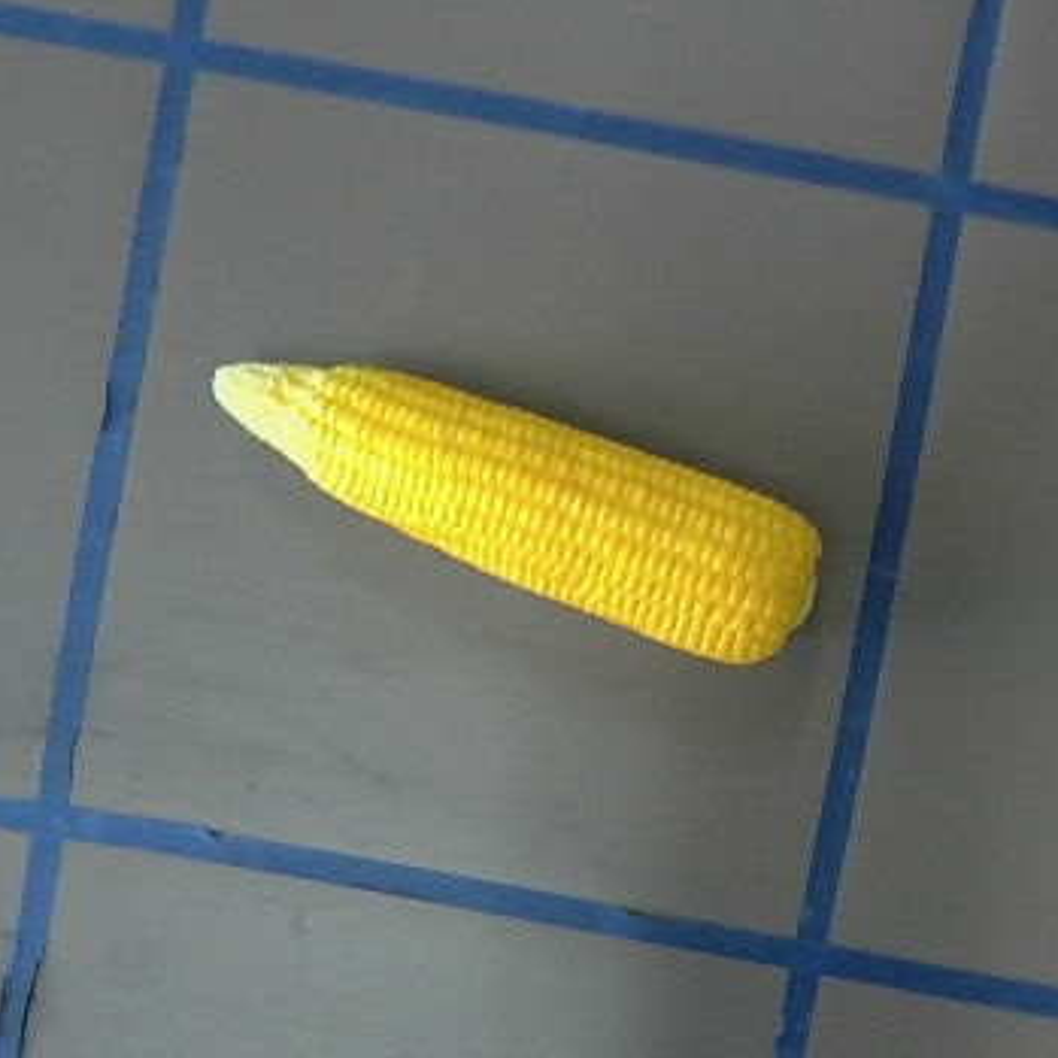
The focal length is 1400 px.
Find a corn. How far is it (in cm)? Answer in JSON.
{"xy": [644, 541], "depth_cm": 38.8}
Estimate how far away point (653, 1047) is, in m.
0.439
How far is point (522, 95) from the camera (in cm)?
43.0
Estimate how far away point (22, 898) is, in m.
0.438
